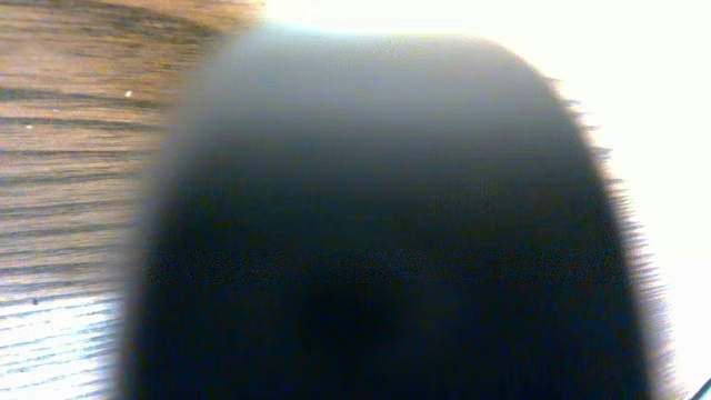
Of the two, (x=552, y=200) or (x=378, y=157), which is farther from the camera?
(x=552, y=200)

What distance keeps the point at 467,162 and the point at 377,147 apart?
28mm

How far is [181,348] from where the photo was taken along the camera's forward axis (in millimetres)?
73

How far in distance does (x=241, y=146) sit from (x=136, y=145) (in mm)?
20

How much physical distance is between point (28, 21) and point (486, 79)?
0.09 metres

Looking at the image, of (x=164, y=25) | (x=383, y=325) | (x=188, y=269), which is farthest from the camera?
(x=383, y=325)

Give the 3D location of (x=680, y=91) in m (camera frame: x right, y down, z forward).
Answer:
(0.105, -0.036, 0.116)

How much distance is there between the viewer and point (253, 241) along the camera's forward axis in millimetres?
87

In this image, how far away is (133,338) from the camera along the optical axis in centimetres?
8.6

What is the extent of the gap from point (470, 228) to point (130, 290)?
0.295ft

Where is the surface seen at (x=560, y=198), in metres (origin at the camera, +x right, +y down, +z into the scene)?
(0.066, -0.001, 0.116)

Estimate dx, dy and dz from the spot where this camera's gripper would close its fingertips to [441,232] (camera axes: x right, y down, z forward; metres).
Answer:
(0.026, -0.025, 0.009)

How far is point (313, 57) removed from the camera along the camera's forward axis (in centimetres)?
7.5

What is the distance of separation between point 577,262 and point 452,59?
0.09 m

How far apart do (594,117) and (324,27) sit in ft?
0.28

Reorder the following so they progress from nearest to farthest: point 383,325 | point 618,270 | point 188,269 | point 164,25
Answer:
point 164,25 < point 188,269 < point 383,325 < point 618,270

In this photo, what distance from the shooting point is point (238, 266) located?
3.44 inches

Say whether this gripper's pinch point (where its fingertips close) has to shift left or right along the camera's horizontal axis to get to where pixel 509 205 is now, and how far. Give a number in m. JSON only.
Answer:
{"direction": "right", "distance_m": 0.047}

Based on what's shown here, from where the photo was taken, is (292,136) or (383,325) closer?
(292,136)

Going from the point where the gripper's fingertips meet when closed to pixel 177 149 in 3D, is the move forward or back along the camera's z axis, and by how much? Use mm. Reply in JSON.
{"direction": "back", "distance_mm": 22}

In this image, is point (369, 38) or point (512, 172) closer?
point (369, 38)

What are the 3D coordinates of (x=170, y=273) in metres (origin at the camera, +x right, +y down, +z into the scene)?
(-0.043, 0.017, 0.083)

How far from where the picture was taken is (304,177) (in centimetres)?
8.5

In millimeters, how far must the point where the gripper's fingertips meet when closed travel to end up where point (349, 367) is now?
16

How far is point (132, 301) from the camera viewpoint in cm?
8.2

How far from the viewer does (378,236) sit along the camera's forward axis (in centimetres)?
9.7

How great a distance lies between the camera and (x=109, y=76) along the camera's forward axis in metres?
0.06
